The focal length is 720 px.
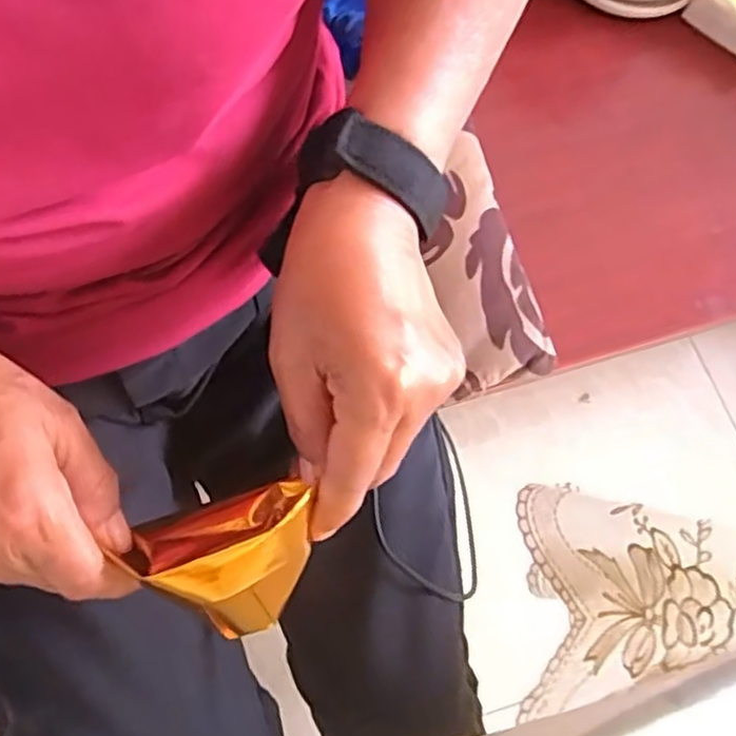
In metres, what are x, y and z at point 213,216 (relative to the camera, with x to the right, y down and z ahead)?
(-0.070, -0.068, 0.309)

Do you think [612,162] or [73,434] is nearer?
[73,434]

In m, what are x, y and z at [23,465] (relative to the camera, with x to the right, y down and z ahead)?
(-0.123, 0.034, 0.247)

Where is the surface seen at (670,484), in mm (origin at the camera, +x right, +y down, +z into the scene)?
(338, 127, 910)

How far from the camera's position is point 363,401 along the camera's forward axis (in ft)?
0.831

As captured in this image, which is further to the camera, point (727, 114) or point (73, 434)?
point (727, 114)

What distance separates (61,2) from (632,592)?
51.9 centimetres

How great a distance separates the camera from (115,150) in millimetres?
216

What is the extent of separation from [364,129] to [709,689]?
274mm

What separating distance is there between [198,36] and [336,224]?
3.87 inches

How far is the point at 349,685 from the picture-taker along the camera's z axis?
18.93 inches

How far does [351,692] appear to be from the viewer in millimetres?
481

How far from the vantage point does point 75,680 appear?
1.080 feet

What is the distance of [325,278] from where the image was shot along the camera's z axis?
0.263 metres

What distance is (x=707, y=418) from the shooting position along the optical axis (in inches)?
37.17

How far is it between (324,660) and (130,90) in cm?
40.3

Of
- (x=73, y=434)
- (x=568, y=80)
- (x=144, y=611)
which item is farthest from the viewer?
(x=568, y=80)

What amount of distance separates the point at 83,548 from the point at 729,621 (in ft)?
1.247

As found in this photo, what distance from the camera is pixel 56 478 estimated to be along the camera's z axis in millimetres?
257

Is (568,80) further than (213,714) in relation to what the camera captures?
Yes

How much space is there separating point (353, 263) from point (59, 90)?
0.119 metres

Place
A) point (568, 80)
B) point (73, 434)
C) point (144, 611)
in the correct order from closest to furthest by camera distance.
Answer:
point (73, 434) → point (144, 611) → point (568, 80)

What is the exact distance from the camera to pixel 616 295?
2.183 feet
